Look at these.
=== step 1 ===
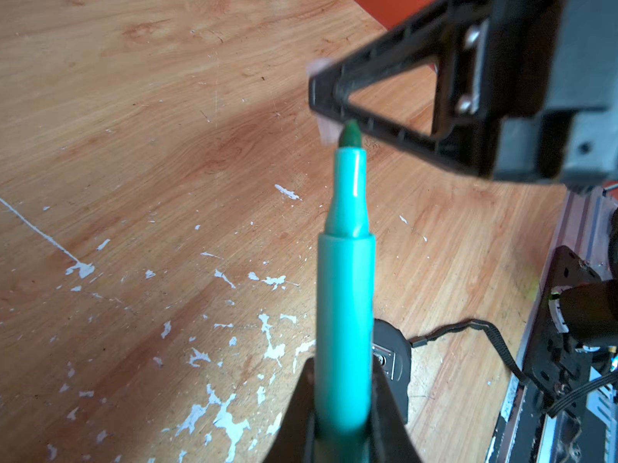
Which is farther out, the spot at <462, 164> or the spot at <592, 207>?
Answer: The spot at <592, 207>.
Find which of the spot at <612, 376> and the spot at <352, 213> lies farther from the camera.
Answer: The spot at <612, 376>.
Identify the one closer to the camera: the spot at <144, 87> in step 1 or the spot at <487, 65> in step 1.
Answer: The spot at <487, 65> in step 1.
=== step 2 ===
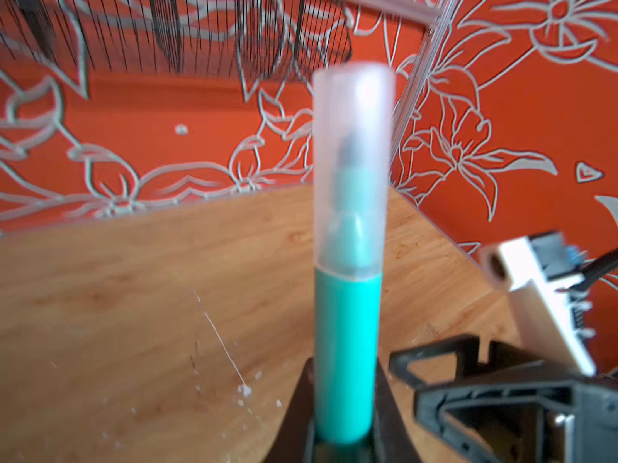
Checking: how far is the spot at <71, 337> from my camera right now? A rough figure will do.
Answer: 0.37 m.
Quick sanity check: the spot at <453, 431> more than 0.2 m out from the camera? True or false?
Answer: False.
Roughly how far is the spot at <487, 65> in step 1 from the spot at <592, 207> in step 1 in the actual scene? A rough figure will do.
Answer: 0.52 m.
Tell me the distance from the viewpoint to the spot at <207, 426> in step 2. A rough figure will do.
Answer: 0.32 m.
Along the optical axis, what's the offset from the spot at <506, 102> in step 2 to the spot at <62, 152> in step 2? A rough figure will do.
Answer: -0.07 m.
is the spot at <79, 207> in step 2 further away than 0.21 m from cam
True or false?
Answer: True.
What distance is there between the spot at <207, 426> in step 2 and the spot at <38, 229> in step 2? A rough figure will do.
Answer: 0.41 m.
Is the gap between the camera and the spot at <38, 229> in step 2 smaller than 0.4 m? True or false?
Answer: False.
